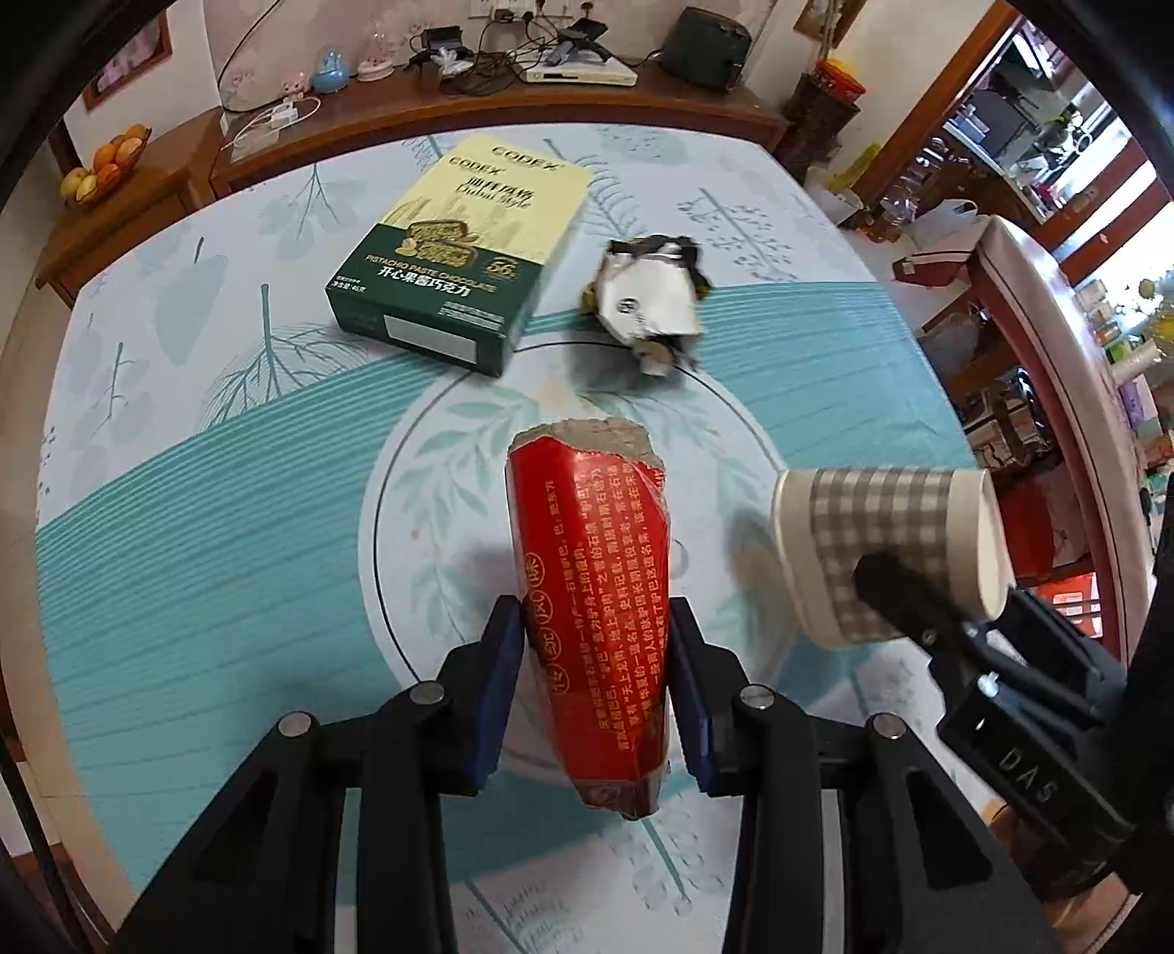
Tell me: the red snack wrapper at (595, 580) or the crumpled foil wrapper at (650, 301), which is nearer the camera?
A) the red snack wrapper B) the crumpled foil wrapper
A

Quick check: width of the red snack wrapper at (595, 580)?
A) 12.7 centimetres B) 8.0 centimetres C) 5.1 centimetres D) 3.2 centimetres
D

